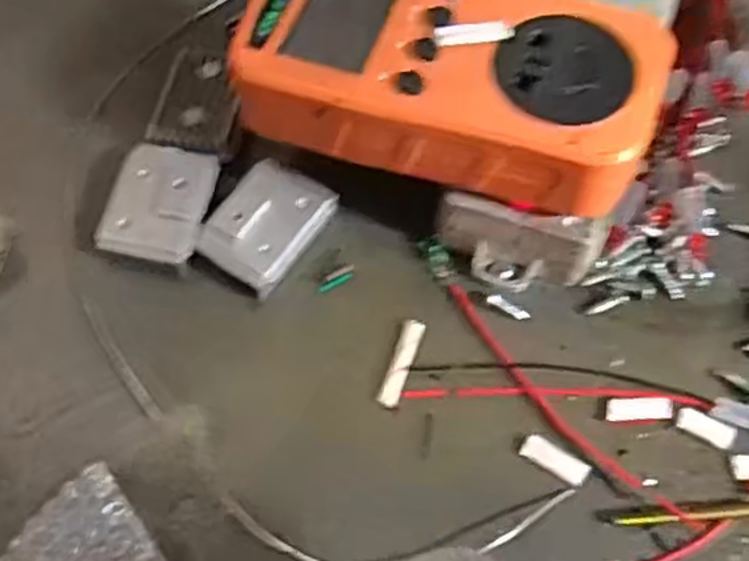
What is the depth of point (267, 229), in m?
0.285
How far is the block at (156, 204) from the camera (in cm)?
29.9
